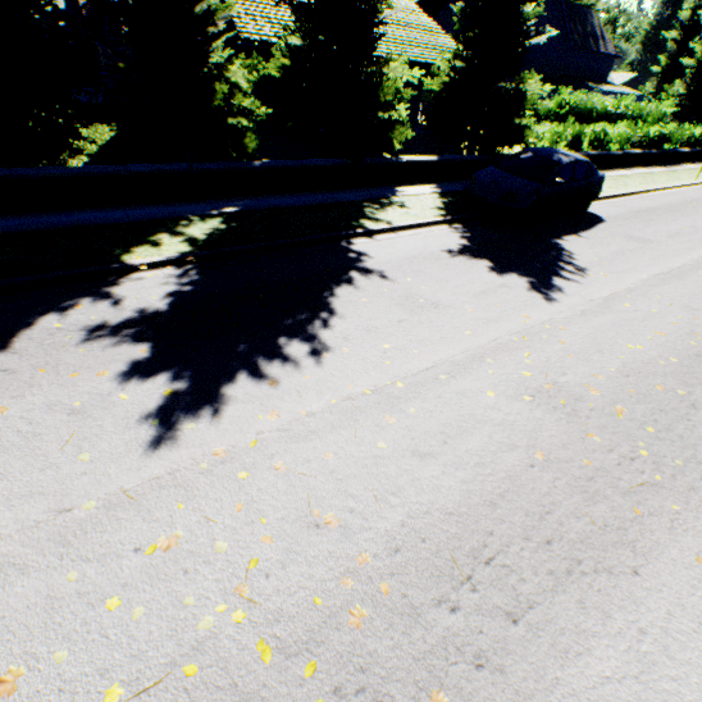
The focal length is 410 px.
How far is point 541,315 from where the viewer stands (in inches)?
261

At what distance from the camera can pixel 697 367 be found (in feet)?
18.7

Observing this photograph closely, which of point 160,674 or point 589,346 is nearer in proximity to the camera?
point 160,674

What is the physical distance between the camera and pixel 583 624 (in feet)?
9.47

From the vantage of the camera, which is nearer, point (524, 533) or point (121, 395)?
point (524, 533)

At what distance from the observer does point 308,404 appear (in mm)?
4558

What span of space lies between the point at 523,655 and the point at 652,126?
103ft

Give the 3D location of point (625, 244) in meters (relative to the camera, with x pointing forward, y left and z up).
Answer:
(10.17, -7.11, 2.76)

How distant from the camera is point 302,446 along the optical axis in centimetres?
406

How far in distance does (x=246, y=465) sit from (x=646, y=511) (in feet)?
12.2

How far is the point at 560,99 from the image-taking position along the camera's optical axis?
27.1 metres

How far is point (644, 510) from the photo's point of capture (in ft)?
12.1

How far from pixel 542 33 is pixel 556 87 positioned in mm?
5859

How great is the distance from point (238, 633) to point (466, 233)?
30.4 feet

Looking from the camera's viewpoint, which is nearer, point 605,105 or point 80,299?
point 80,299

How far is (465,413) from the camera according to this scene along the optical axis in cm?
460

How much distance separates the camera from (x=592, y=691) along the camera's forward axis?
2.58m

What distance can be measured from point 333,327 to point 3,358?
387 cm

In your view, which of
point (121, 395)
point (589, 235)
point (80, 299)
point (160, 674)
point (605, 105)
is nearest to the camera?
point (160, 674)

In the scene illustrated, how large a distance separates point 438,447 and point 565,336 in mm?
3357

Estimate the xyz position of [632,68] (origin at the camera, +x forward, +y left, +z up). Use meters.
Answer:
(75.94, -54.82, 54.94)

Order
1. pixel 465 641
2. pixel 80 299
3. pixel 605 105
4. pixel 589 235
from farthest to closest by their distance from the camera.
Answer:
pixel 605 105
pixel 589 235
pixel 80 299
pixel 465 641

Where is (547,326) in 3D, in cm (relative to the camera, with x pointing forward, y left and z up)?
(636, -314, 40)
